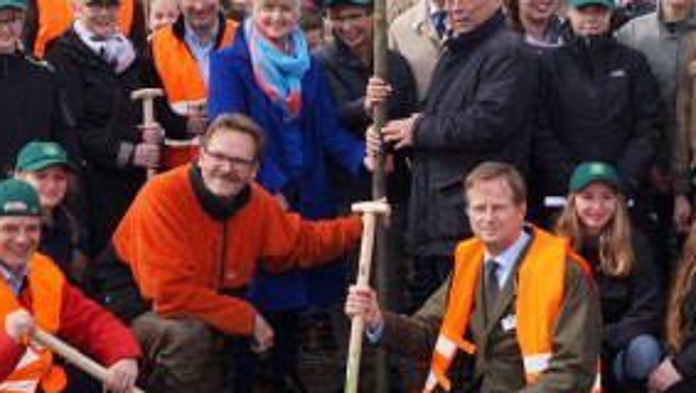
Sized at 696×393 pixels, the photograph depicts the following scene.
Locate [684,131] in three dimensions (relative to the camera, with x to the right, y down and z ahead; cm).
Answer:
(166, -32, 628)

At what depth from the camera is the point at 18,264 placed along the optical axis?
5558 millimetres

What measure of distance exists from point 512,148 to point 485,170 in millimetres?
703

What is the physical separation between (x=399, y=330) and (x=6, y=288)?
1.67 m

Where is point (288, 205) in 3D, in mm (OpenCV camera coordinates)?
(-303, 43, 6802)

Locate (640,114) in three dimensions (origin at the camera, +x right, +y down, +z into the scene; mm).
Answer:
(1425, -399, 6223)

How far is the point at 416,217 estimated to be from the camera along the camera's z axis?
635 cm

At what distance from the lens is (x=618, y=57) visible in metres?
6.18

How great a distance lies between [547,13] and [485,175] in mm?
1434

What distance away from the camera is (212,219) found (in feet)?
19.9

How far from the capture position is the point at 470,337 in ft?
19.1

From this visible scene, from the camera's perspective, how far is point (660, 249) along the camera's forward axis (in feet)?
22.6

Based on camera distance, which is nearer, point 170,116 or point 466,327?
point 466,327

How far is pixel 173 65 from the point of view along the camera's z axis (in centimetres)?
698

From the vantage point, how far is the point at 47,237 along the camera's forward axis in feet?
20.5

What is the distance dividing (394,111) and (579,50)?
1.00 metres

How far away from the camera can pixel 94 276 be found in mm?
6556

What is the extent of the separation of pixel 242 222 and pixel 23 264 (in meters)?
1.05

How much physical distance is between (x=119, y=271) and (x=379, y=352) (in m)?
1.30

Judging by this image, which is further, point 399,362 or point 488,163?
point 399,362

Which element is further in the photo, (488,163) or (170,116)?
(170,116)
